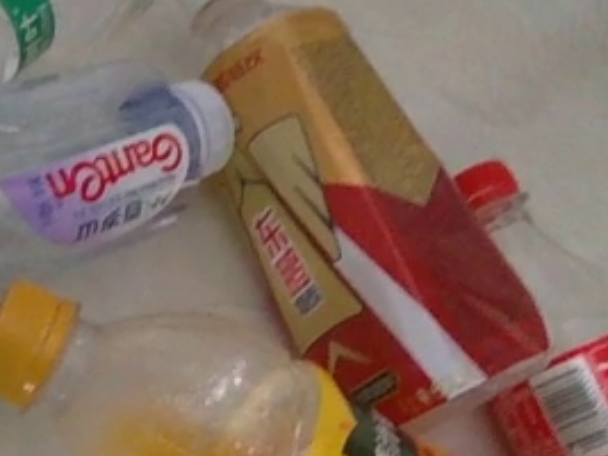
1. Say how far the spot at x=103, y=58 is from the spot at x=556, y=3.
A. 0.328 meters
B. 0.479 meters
A
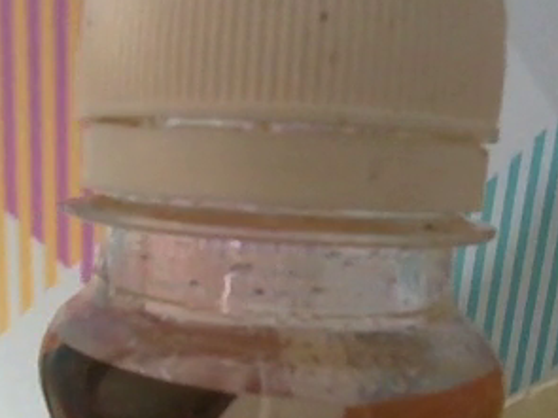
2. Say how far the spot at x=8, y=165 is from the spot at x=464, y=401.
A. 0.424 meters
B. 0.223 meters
B
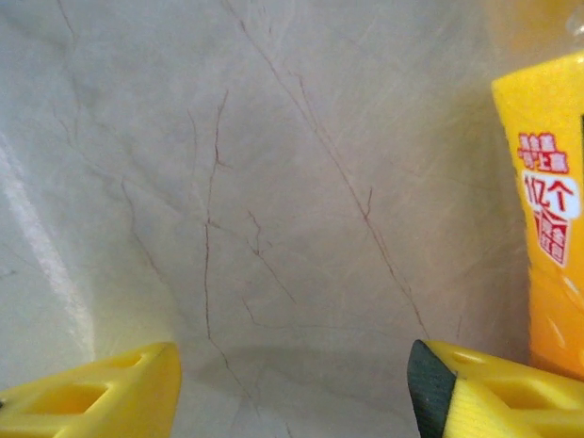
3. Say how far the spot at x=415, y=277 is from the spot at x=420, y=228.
0.014 meters.
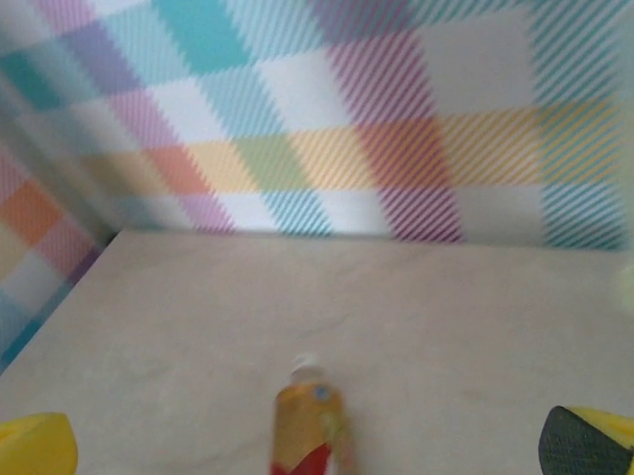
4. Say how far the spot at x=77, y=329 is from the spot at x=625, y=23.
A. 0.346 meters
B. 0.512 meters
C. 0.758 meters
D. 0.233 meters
C
